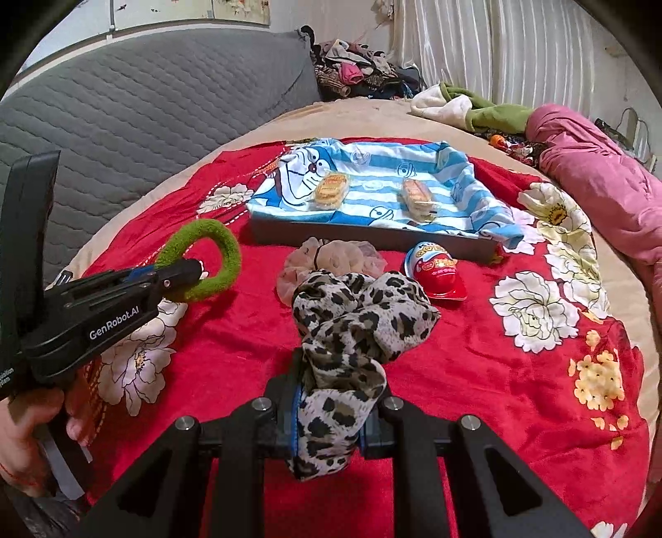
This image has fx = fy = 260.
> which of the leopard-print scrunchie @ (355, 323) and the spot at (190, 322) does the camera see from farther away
spot at (190, 322)
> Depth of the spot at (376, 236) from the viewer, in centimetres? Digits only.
27.3
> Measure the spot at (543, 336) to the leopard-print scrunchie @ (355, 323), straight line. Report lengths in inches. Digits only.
8.5
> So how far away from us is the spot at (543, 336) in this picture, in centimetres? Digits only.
17.4
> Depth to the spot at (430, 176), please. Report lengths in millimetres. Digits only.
398
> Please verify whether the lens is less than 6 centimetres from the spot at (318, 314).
No
